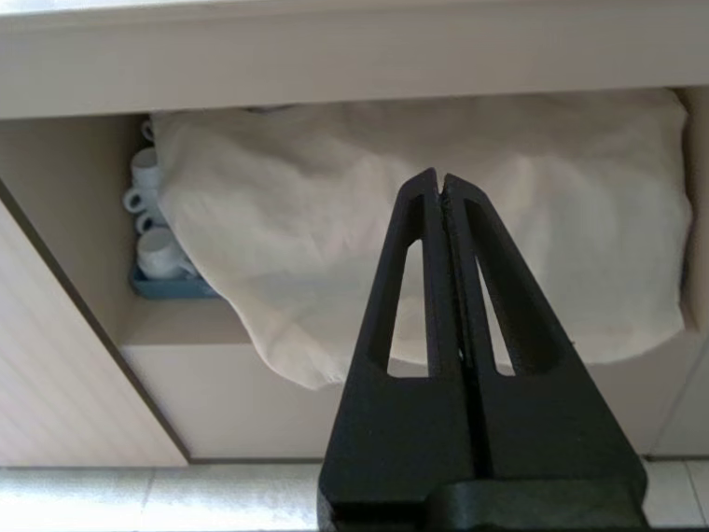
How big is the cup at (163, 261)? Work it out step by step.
Real size ≈ 7.5 cm
Edge pixels: (145, 234), (174, 278)
Size in the image = sqrt((174 - 145)^2 + (278 - 234)^2) = 53 px
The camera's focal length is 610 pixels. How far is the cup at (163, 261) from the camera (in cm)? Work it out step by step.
Depth = focal length * real size / size in the image = 610 * 7.5 / 53 = 86.3 cm
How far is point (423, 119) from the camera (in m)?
0.79
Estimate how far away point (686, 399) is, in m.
0.91
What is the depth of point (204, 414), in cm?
97.5
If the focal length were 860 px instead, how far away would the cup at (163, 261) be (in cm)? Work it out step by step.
Depth = focal length * real size / size in the image = 860 * 7.5 / 53 = 121.7 cm
